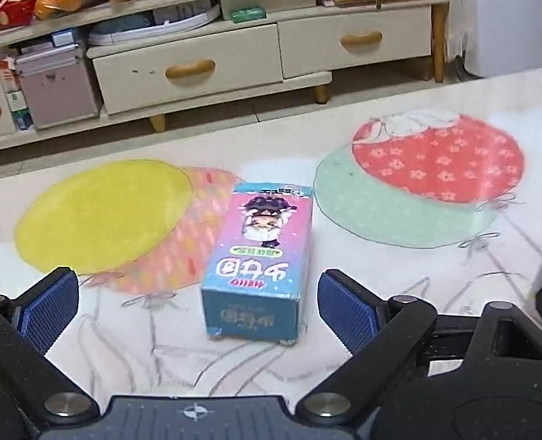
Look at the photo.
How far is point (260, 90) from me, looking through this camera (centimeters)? Somewhere near 130.5 cm.
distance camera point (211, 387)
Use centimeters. Roughly 18.9 cm.
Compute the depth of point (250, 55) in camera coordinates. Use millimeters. Approximately 1239 mm.
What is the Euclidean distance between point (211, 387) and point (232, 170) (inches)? I'd say 7.0 in.
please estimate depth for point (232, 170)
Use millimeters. Point (232, 170) sits about 326 mm away.
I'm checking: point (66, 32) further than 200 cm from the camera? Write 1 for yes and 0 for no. 0
